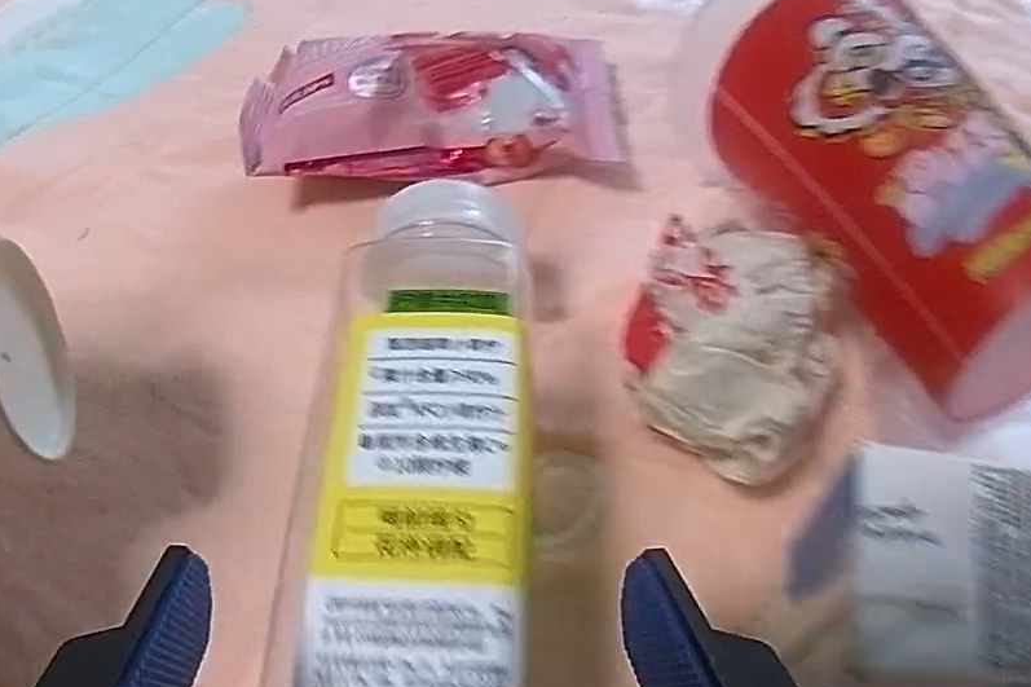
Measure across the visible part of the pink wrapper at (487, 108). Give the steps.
True size ≈ 12.8 cm
Endpoints: (242, 108), (620, 108)
Apparent size = 620 - 242 = 378 px
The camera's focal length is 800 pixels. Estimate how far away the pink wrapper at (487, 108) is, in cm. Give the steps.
Depth = focal length × true size / apparent size = 800 × 12.8 / 378 = 27.1 cm
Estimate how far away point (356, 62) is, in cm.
25.1
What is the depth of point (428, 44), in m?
0.249
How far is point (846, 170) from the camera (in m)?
0.159
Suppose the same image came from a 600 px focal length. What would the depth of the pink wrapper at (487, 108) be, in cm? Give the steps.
Depth = focal length × true size / apparent size = 600 × 12.8 / 378 = 20.3 cm
